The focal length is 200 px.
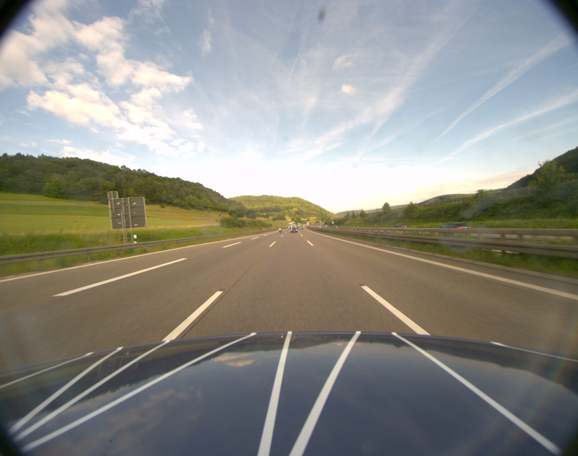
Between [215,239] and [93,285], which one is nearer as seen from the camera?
[93,285]

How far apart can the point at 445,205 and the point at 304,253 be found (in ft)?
204

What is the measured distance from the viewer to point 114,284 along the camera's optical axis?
6401mm

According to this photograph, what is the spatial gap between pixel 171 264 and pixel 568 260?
13658mm

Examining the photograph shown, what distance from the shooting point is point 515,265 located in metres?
6.51

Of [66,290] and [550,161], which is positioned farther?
[550,161]

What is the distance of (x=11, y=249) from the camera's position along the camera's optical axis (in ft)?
38.7

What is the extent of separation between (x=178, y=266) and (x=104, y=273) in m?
2.67

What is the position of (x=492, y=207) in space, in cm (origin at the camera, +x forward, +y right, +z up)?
(4342, 4334, 496)

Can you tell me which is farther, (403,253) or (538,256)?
(403,253)

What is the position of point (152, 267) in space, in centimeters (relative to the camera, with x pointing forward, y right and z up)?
(920, -625, -168)

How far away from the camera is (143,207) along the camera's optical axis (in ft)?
54.7

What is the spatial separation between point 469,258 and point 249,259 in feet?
31.6

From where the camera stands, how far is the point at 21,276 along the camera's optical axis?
314 inches

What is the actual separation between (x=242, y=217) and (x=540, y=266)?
194 ft

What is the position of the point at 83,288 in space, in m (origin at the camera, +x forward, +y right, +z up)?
(6.00, -6.11, -1.73)

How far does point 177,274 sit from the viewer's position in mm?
7686

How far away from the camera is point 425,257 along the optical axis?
9925mm

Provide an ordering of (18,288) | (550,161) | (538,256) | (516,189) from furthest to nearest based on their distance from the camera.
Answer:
(516,189)
(550,161)
(18,288)
(538,256)

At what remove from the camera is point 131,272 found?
8101mm

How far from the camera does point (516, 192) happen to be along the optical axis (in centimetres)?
4587

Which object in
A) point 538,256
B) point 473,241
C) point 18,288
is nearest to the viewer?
point 538,256

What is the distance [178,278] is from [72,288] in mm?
2866
